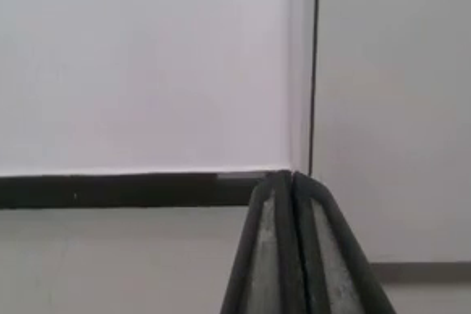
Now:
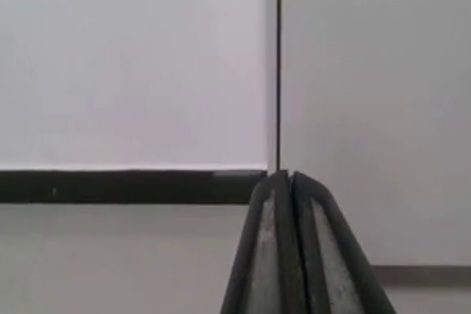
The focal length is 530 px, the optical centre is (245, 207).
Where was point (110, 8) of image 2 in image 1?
[133, 14]
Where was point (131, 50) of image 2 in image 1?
[153, 55]
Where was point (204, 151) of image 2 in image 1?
[224, 153]
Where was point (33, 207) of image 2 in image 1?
[54, 213]
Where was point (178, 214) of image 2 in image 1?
[199, 216]
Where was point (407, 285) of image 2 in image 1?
[431, 283]
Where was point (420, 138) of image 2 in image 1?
[448, 136]
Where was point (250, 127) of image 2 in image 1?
[270, 128]
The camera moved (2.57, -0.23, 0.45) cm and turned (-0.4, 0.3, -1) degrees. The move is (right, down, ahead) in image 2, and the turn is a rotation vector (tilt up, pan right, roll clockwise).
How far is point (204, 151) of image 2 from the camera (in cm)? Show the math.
Same point in image 1: (224, 153)
Lens distortion: small
Without the rotation = (224, 153) rotated by (0.4, -0.3, 1) degrees = (222, 149)
Parallax in x = 222 - 204 = 18 px
Pixels from centre = 222 - 245 = -23 px
Depth = (focal length * move right - pixels from centre * move ahead) / parallax = (530 * 2.57 - (-23) * 0.45) / 18 = (1362.1 - (-10.35)) / 18 = 1372.45 / 18 = 76.2 cm
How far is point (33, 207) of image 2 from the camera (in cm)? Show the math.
Same point in image 1: (54, 213)
Lens distortion: small
Without the rotation = (54, 213) rotated by (0.4, -0.3, 1) degrees = (51, 206)
Parallax in x = 51 - 33 = 18 px
Pixels from centre = 51 - 245 = -194 px
Depth = (focal length * move right - pixels from centre * move ahead) / parallax = (530 * 2.57 - (-194) * 0.45) / 18 = (1362.1 - (-87.3)) / 18 = 1449.4 / 18 = 80.5 cm
